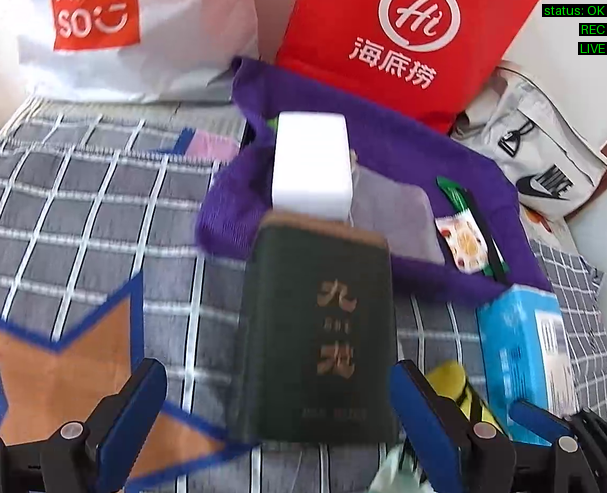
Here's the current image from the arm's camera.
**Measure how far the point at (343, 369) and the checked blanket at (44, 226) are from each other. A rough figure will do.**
The distance of the point at (343, 369) from the checked blanket at (44, 226) is about 218 mm.

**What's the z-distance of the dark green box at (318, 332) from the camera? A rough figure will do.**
The camera depth at the dark green box at (318, 332) is 146 mm.

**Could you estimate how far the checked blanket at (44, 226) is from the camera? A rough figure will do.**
The image puts the checked blanket at (44, 226) at a depth of 180 mm.

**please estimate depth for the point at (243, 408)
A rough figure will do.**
Looking through the camera, the point at (243, 408) is about 123 mm away.

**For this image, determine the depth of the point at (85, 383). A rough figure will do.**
In camera coordinates, the point at (85, 383) has a depth of 143 mm.

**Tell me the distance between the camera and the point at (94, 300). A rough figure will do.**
The z-distance from the camera to the point at (94, 300) is 171 mm.

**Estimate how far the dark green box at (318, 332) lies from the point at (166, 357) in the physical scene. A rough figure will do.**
A string stretched from the point at (166, 357) to the dark green box at (318, 332) would measure 92 mm.

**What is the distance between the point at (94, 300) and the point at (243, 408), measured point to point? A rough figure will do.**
Taking depth into account, the point at (94, 300) and the point at (243, 408) are 120 mm apart.

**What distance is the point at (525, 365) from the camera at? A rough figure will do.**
Relative to the camera, the point at (525, 365) sits at a depth of 203 mm.

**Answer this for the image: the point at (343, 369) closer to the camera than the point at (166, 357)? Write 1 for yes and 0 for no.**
1

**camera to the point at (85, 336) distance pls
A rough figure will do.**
The point at (85, 336) has a depth from the camera of 157 mm.

